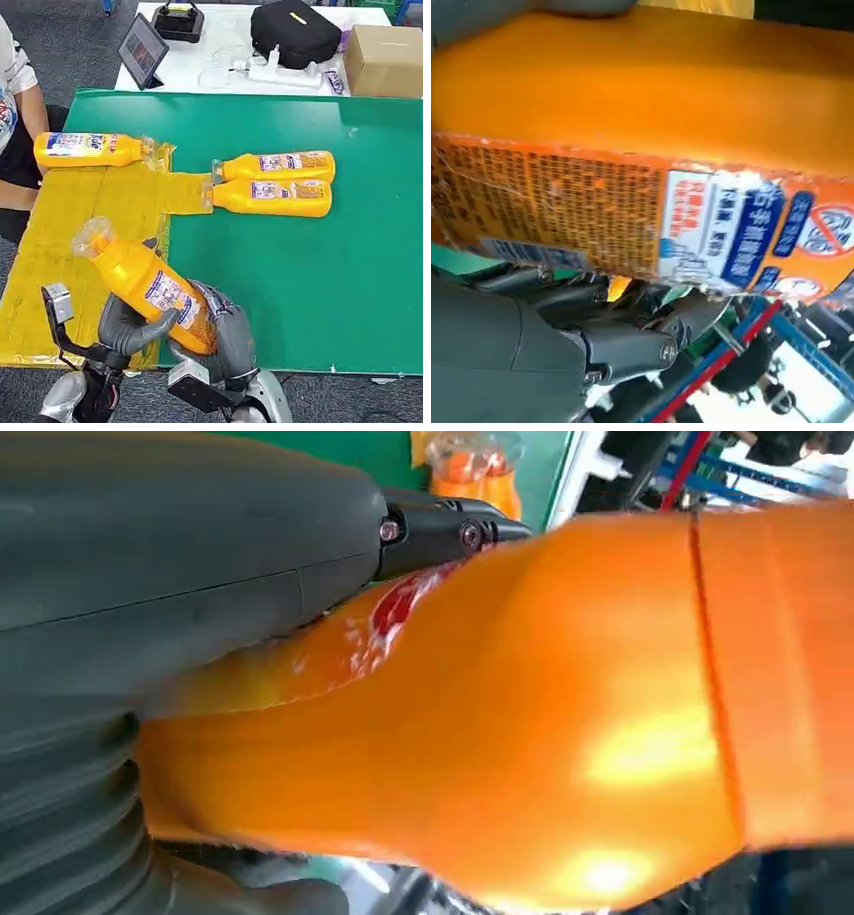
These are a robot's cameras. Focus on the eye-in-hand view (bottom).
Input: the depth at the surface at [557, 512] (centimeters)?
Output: About 86.9 centimetres
